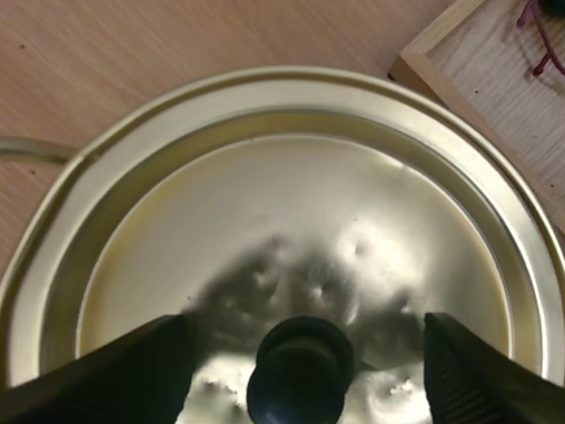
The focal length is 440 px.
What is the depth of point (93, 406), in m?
0.077
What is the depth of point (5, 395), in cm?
7.0
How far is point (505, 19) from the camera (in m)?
0.198
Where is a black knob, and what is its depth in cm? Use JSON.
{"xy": [301, 378], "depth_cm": 10.0}
